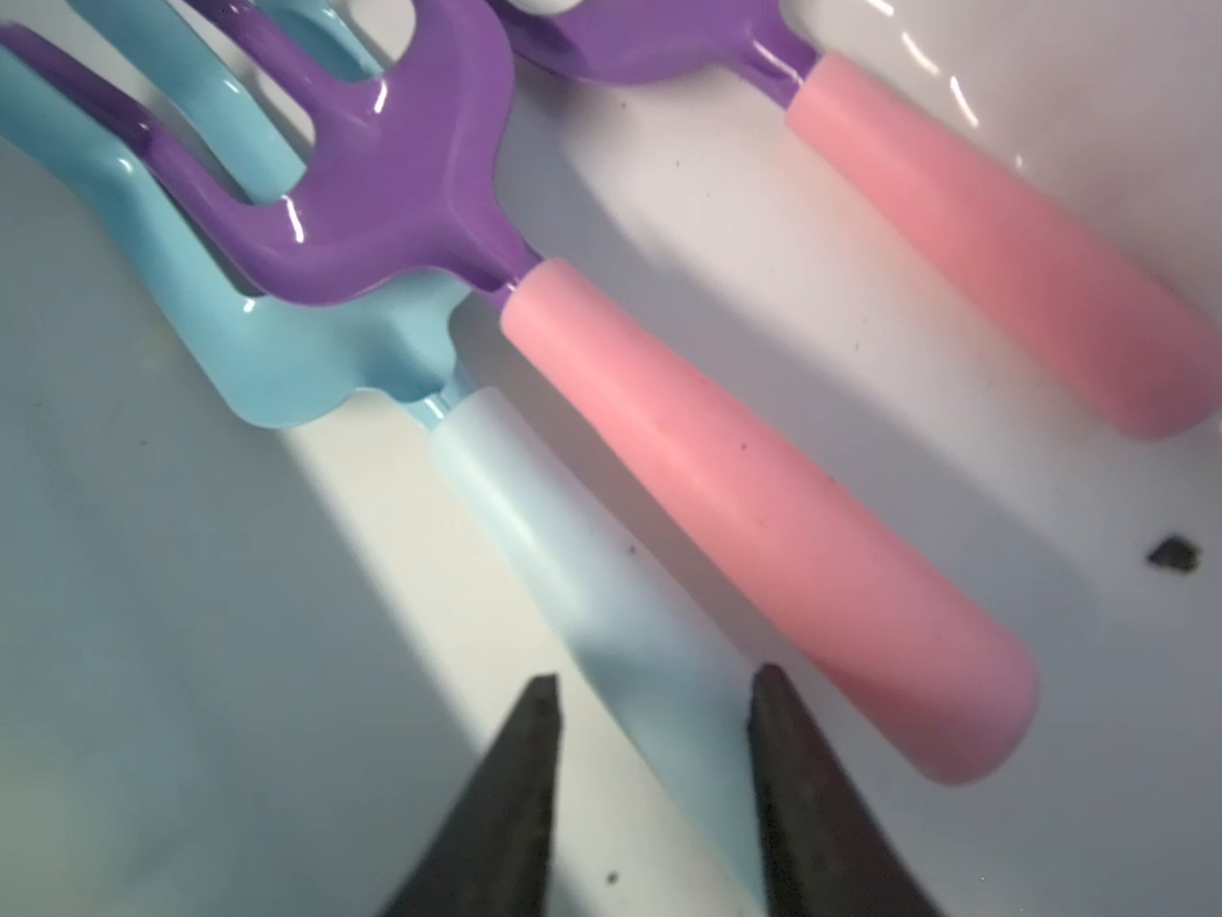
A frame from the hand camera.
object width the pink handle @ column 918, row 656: 2.4 centimetres.
